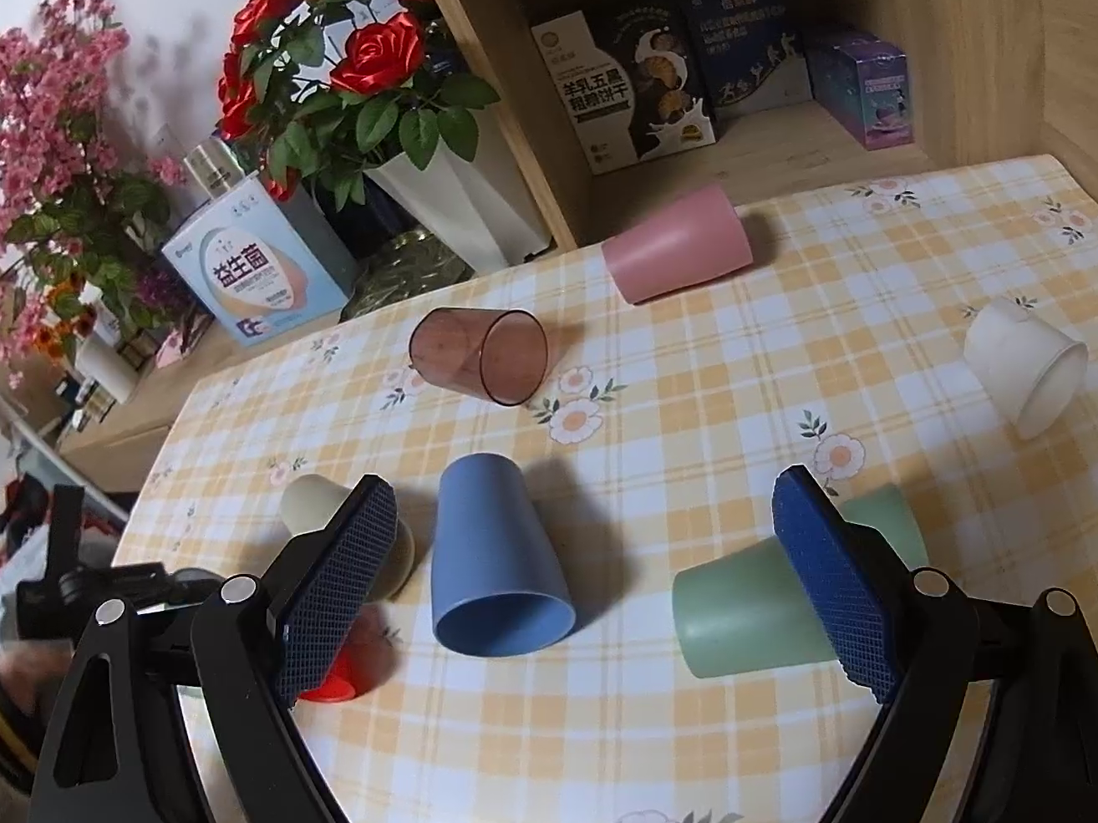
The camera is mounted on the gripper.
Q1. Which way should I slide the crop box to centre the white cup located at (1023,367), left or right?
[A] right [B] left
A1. A

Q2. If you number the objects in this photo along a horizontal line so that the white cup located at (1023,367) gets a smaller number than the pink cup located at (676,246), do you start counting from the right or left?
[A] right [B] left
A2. A

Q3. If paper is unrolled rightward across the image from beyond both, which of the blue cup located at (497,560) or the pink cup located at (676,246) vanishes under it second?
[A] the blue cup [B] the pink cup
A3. B

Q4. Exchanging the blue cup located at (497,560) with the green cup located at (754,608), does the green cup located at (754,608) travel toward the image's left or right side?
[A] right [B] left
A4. B

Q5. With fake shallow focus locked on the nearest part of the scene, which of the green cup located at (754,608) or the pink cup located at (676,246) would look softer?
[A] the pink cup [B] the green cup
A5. A

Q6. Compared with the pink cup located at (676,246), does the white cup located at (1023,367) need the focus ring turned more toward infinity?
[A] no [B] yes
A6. A

